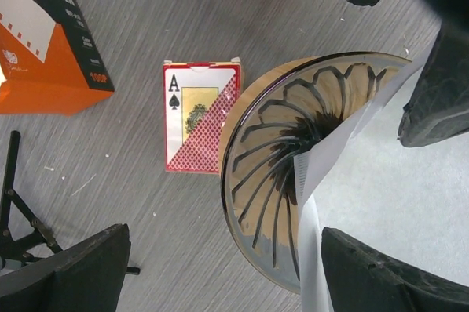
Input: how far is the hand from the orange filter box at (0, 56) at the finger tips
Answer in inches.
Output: 6.3
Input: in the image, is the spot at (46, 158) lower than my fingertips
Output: no
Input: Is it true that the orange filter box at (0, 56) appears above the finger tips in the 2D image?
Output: yes
